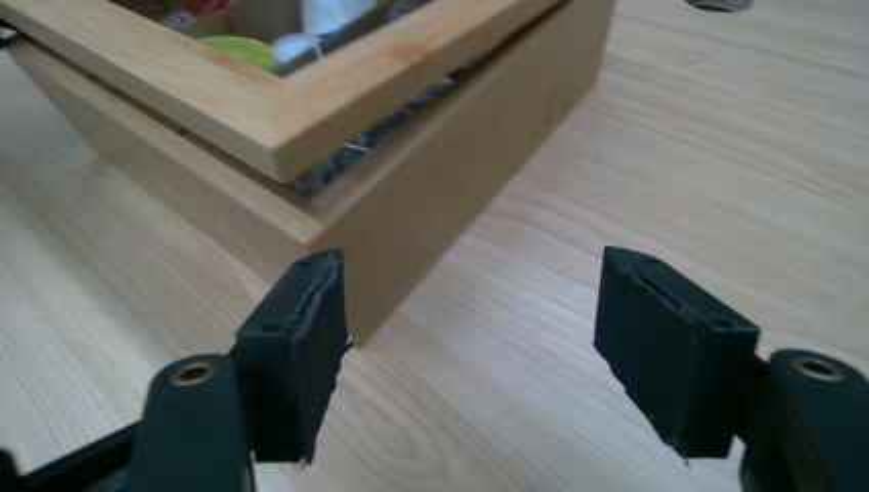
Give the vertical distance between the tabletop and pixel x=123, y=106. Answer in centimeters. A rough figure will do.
Approximately 7 centimetres
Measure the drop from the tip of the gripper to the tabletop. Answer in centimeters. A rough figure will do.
Approximately 8 centimetres
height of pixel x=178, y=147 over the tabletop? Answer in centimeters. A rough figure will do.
Approximately 7 centimetres
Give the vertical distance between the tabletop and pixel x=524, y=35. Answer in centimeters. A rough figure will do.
Approximately 7 centimetres
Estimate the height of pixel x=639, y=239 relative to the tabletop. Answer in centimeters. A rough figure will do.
Approximately 0 centimetres
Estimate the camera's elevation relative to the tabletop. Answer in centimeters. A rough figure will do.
Approximately 17 centimetres
